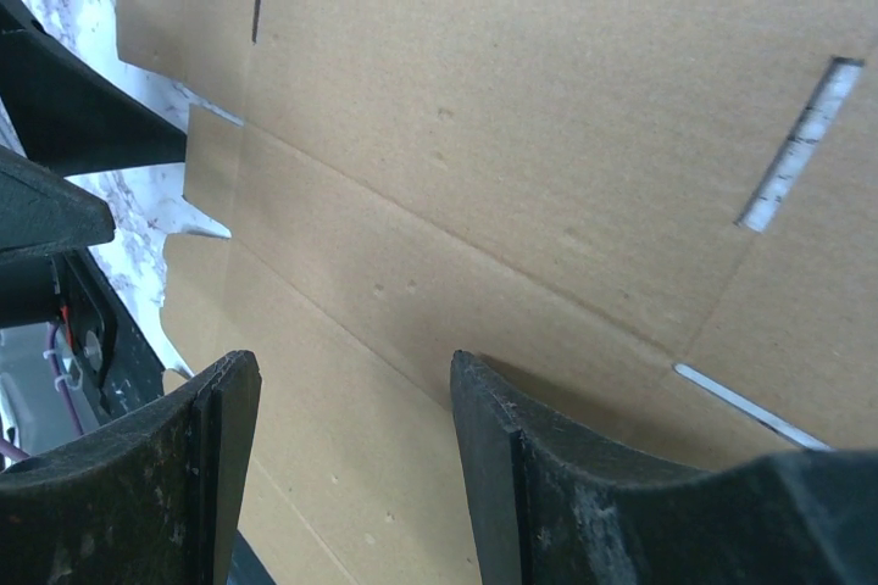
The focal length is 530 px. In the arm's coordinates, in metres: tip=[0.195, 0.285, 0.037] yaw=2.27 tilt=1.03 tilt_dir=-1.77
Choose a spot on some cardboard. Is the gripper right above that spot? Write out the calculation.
Cardboard: pixel (477, 183)
Where the gripper would land: (412, 348)
Error right in the picture ≈ 0.024 m
Error up in the picture ≈ 0.049 m
Picture right, in the arm's axes = (cos(yaw), sin(yaw)) = (cos(2.27), sin(2.27)) = (-0.644, 0.765)
Picture up, in the arm's axes = (-sin(yaw), cos(yaw)) = (-0.765, -0.644)
Move = error right · picture right + error up · picture up = 0.024 · (-0.644, 0.765) + 0.049 · (-0.765, -0.644) = (-0.053, -0.013) m
Goal = tip + move = (0.195, 0.285) + (-0.053, -0.013) = (0.142, 0.272) m
Length of the move = √((-0.053)² + (-0.013)²) = 0.055 m
Lined up (within 0.02 m)? 0.055 ≥ 0.02, so no
